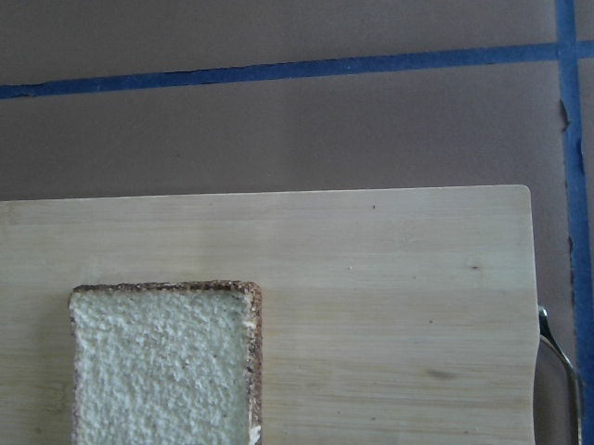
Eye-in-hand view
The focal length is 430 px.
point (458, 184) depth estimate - 24.9cm
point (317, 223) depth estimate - 24.9cm
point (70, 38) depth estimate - 29.4cm
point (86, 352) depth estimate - 25.0cm
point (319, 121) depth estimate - 26.5cm
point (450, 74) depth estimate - 25.6cm
